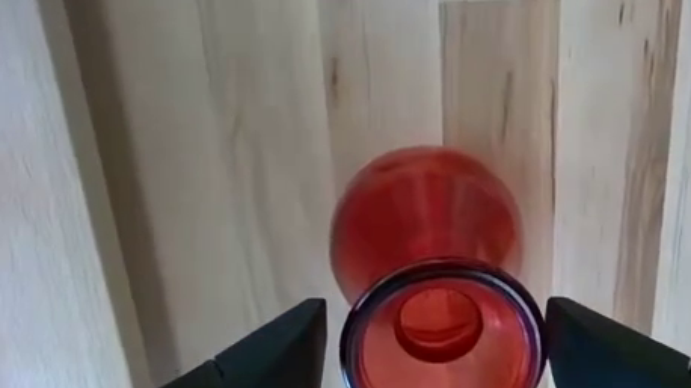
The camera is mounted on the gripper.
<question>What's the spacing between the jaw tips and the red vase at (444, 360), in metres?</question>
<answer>From the fingertips, the distance to the red vase at (444, 360) comes to 0.009 metres.</answer>
